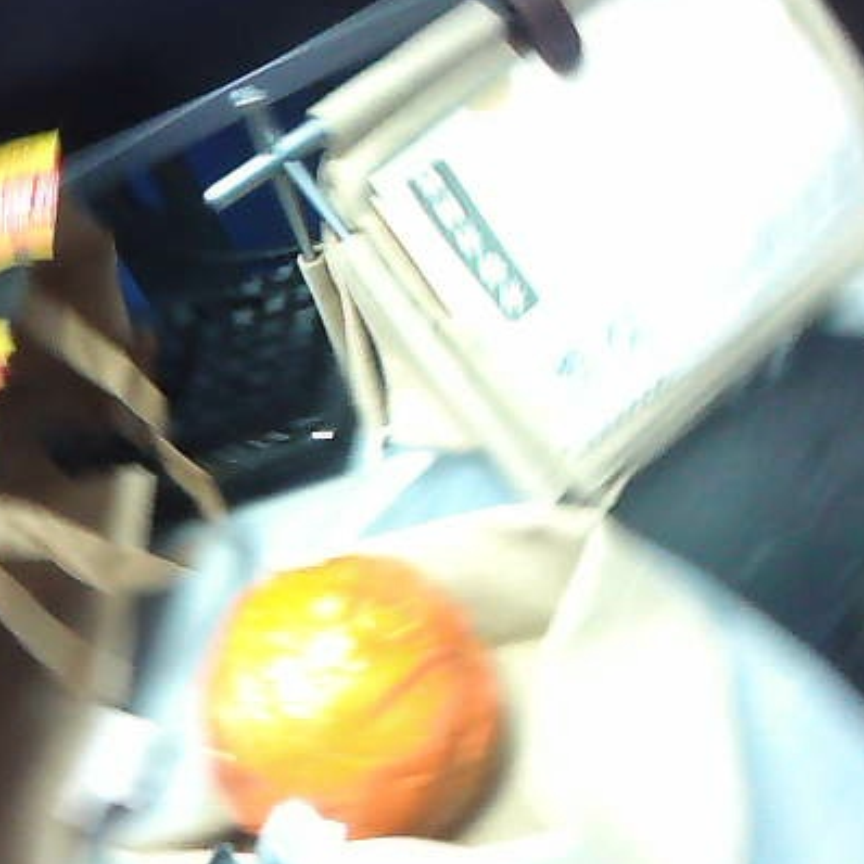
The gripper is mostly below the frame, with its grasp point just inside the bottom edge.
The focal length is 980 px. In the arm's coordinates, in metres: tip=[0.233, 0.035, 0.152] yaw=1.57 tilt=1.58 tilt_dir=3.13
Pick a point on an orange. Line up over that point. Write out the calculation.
Orange: pixel (350, 695)
Spot straight below the gripper: below the image
Gap right in the image ≈ -0.031 m
Gap up in the image ≈ 0.110 m
Image right, in the arm's axes = (cos(yaw), sin(yaw)) = (cos(1.57), sin(1.57)) = (0.001, 1.000)
Image up, in the arm's axes = (-sin(yaw), cos(yaw)) = (-1.000, 0.001)
Move = gap right × image right + gap up × image up = -0.031 × (0.001, 1.000) + 0.110 × (-1.000, 0.001) = (-0.110, -0.031) m
Target = tip + move = (0.233, 0.035) + (-0.110, -0.031) = (0.123, 0.004) m
Distance to move = √((-0.110)² + (-0.031)²) = 0.114 m
Lined up before moving (within 0.02 m)? 0.114 ≥ 0.02, so no
